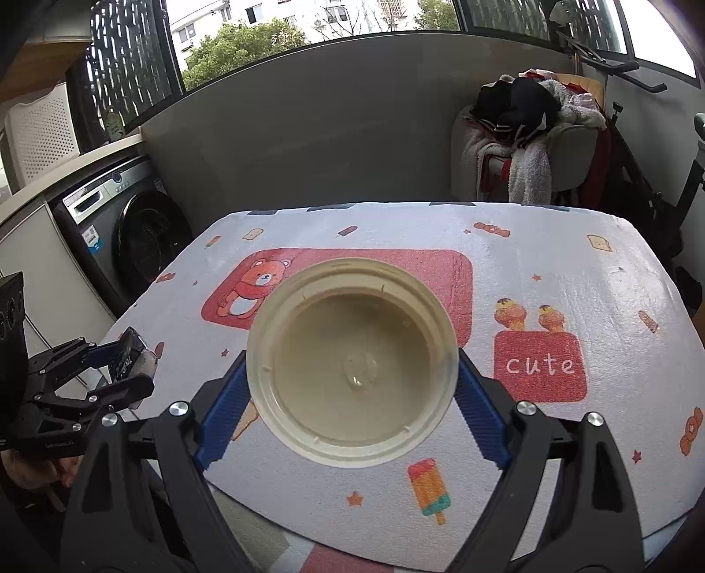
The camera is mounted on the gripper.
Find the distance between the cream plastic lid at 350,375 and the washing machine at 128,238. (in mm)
991
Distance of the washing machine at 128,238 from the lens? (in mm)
693
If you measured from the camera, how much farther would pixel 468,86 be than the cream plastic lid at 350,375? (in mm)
782
